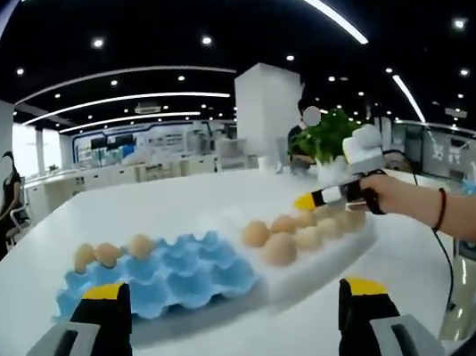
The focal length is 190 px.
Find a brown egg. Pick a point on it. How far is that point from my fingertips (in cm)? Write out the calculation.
Where the fingertips would meet: pixel (226, 268), depth ≈ 12.4 cm
Brown egg: pixel (256, 233), depth ≈ 25.6 cm
Ahead = object depth - fingertip depth = 25.6 - 12.4 = 13.2 cm
Right of the fingertips ≈ 3.8 cm
Down from the fingertips ≈ 0.2 cm
Total distance = √(ahead² + right² + down²) = √(13.2² + 3.8² + 0.2²) = 13.7 cm
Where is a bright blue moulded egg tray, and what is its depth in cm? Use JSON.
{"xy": [183, 273], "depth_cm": 20.1}
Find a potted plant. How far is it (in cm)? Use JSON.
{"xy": [319, 141], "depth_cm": 70.9}
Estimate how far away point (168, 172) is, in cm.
313.6
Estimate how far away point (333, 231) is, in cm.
25.7
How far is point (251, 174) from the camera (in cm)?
107.0
